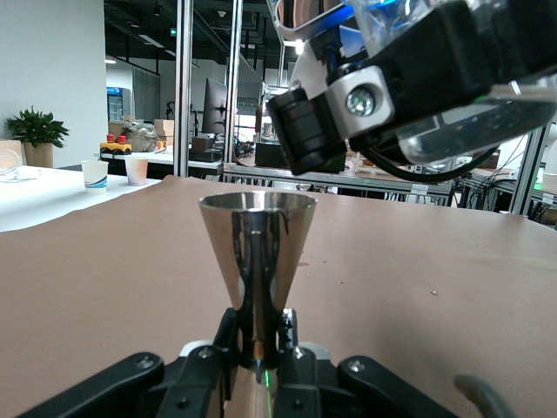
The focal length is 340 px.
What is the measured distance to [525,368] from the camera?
331 mm

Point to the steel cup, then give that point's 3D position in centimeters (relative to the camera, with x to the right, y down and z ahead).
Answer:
(258, 252), at (-0.8, 1.4, 11.9)

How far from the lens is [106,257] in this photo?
496mm

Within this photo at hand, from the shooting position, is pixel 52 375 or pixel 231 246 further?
pixel 52 375

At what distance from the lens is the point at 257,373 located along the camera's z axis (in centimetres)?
13.6

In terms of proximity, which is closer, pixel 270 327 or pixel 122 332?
pixel 270 327

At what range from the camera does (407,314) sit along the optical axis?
41.4cm

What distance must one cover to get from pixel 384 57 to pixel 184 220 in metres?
0.62

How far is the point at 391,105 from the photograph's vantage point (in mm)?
161

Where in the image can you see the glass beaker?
(474,131)

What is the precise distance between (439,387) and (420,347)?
0.182 ft

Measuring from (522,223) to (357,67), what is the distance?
41.93 inches

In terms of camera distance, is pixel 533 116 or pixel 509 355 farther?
pixel 509 355

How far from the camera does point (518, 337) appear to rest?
38.5 cm

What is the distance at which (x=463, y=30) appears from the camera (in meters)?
0.14

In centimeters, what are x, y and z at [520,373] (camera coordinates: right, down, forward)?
(23.3, 15.6, 32.5)

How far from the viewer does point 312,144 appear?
7.17 inches

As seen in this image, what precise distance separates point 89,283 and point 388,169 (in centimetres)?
38.4

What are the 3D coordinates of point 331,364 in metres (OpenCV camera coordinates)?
(0.018, 0.055, 0.122)
